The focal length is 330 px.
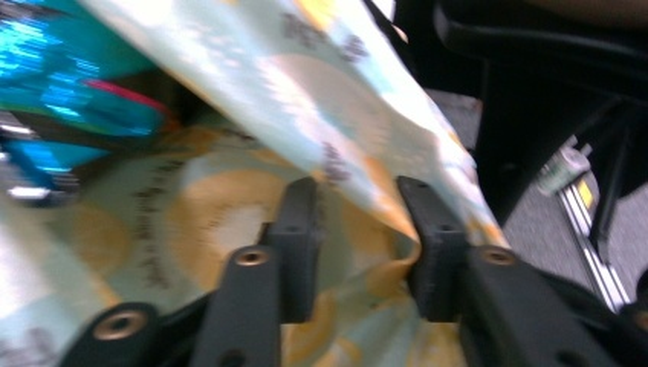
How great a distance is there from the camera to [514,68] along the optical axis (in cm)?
22.9

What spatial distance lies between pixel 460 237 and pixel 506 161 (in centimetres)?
28.3

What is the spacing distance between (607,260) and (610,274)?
0.148 feet

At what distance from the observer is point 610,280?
101.1cm

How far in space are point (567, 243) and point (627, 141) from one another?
0.357m

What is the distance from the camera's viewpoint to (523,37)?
21.2 cm

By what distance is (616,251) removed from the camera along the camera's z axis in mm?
1080

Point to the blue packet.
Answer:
(69, 92)

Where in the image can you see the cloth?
(230, 207)

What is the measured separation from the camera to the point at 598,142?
1.084 metres

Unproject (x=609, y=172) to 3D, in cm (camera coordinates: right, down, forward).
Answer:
(91.2, -3.8, 105.2)

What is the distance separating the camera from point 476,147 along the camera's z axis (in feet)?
1.033

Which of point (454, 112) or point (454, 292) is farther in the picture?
point (454, 112)

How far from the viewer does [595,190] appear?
3.716 feet

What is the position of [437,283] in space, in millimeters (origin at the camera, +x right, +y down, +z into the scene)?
(26, 23, 76)

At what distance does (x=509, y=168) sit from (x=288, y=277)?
313 mm

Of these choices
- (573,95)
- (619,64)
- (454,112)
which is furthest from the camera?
(454,112)

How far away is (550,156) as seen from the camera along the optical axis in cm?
31.0
